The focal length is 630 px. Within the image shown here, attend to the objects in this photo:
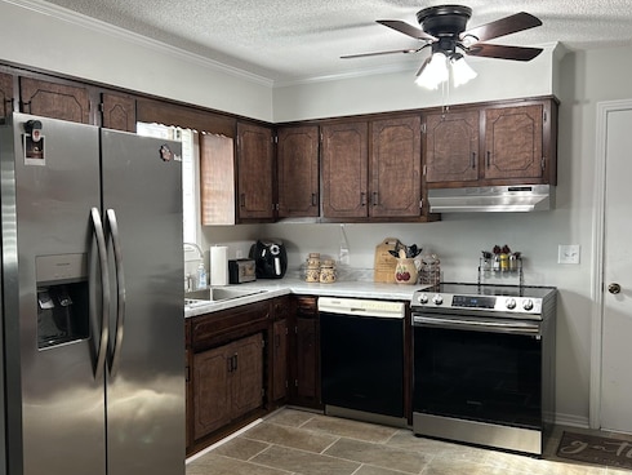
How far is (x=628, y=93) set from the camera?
4.00m

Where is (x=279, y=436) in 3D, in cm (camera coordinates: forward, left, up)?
(397, 23, -127)

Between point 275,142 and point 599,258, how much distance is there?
8.02 ft

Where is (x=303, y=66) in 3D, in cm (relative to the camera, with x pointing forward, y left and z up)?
(442, 9, 119)

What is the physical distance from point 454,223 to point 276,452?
6.55 feet

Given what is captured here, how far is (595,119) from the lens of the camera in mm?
4077

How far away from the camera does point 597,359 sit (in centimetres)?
410

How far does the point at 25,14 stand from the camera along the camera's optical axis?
9.75ft

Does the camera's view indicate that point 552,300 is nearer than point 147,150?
No

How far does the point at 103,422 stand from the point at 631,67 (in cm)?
366

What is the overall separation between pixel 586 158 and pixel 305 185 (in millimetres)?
1936

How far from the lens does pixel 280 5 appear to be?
3.13 metres

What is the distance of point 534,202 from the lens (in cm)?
393

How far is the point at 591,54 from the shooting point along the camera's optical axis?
4083 mm

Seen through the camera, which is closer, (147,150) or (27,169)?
(27,169)

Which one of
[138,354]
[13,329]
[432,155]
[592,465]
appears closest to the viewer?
[13,329]

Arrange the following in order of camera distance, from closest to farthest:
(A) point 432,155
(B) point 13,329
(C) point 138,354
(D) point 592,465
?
(B) point 13,329 < (C) point 138,354 < (D) point 592,465 < (A) point 432,155

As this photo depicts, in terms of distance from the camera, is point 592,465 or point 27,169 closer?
point 27,169

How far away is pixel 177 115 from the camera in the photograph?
393cm

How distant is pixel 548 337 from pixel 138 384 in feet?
8.29

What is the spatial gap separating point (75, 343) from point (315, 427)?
6.93ft

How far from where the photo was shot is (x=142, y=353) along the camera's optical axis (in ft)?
9.09

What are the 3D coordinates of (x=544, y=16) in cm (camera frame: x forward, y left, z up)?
(337, -120, 116)
